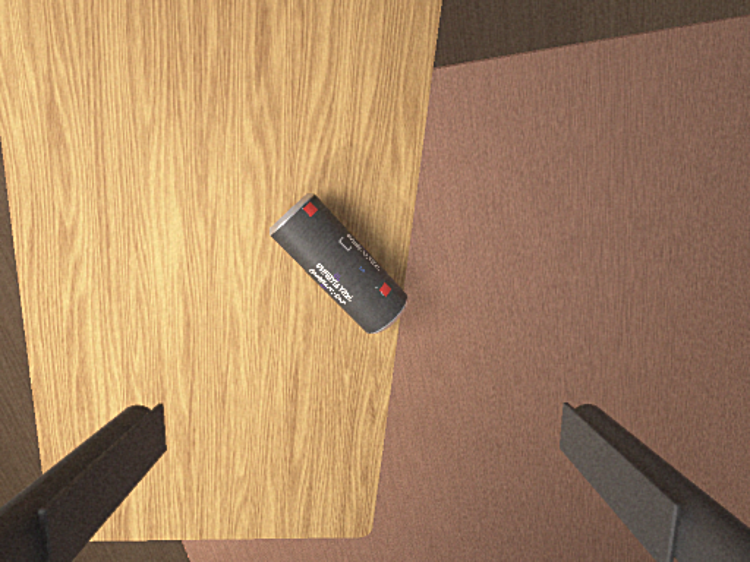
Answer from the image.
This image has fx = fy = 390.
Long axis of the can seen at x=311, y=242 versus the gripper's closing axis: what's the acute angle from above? 48 degrees
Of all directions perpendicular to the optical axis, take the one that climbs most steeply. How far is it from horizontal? 17 degrees
